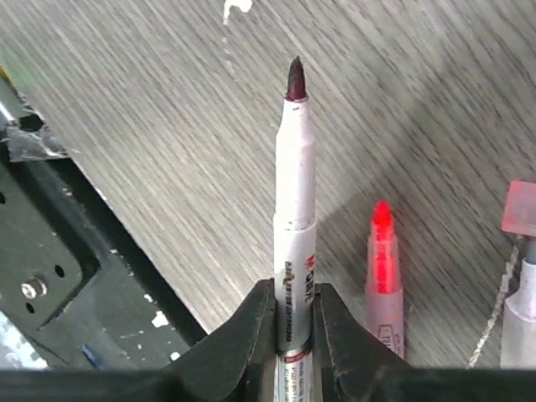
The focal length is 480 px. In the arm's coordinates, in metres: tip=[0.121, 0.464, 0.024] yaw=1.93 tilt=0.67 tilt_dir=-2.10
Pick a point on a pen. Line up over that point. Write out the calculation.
Pen: at (296, 150)
Going straight down, the gripper lands at: (309, 278)
Gap right in the image ~ 0.017 m (measured in the arm's xy plane; from this camera angle, the point appears left of the landing spot)
Gap up in the image ~ 0.053 m
Image right, in the arm's axes = (cos(yaw), sin(yaw)) = (cos(1.93), sin(1.93)) = (-0.352, 0.936)
Image up, in the arm's axes = (-sin(yaw), cos(yaw)) = (-0.936, -0.352)
Move = gap right * image right + gap up * image up = 0.017 * (-0.352, 0.936) + 0.053 * (-0.936, -0.352) = (-0.056, -0.003) m
Target = tip + move = (0.121, 0.464) + (-0.056, -0.003) = (0.065, 0.461) m
Length of the move = sqrt((-0.056)**2 + (-0.003)**2) = 0.056 m
Already lined up (within 0.02 m)? 0.056 >= 0.02, so no
